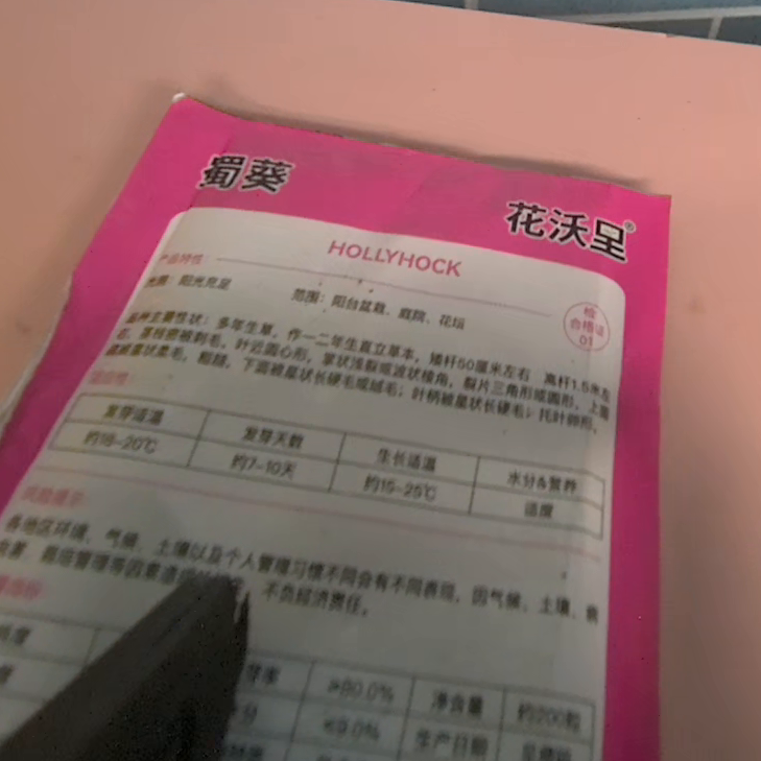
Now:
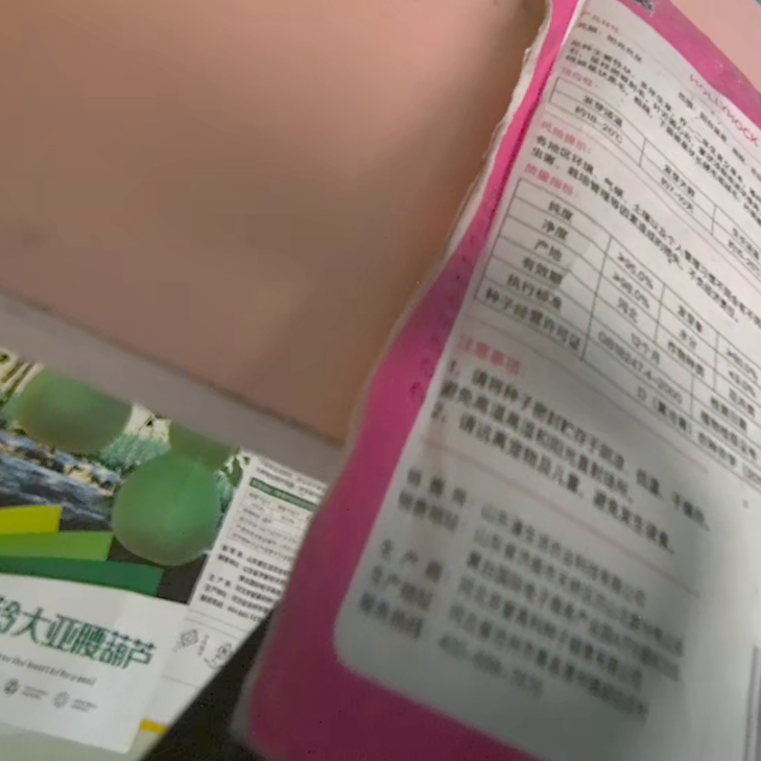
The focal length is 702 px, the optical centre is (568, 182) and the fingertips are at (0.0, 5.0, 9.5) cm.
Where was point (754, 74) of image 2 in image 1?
[504, 140]
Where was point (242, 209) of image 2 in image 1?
out of view
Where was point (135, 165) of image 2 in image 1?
out of view
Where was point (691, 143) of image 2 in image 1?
[307, 359]
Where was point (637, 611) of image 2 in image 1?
out of view
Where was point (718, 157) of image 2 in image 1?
[363, 346]
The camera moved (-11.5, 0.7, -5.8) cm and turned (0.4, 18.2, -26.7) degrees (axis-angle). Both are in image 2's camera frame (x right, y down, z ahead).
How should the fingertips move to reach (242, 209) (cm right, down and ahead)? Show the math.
Match in image 1: out of view, so can't triangulate
Estimated depth ≈ 8.9 cm
Right of the camera = (x − centre x) × depth / focal length = (242 − 568) × 8.9 / 702 = -4.1 cm
Down from the camera = (y − centre y) × depth / focal length = (209 − 182) × 8.9 / 702 = 0.3 cm
Offset = (right, down, depth) − fingertips = (-4.1, 0.3, 8.9) − (0.0, 5.0, 9.5) = (-4.1, -4.7, -0.6) cm
If I closed now, would that point be between the fingertips? no
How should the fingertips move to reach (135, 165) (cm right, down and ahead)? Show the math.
Match in image 1: out of view, so can't triangulate
Estimated depth ≈ 8.3 cm
Right of the camera = (x − centre x) × depth / focal length = (135 − 568) × 8.3 / 702 = -5.1 cm
Down from the camera = (y − centre y) × depth / focal length = (165 − 182) × 8.3 / 702 = -0.2 cm
Offset = (right, down, depth) − fingertips = (-5.1, -0.2, 8.3) − (0.0, 5.0, 9.5) = (-5.1, -5.2, -1.2) cm
If I closed now, would that point be between the fingertips? no
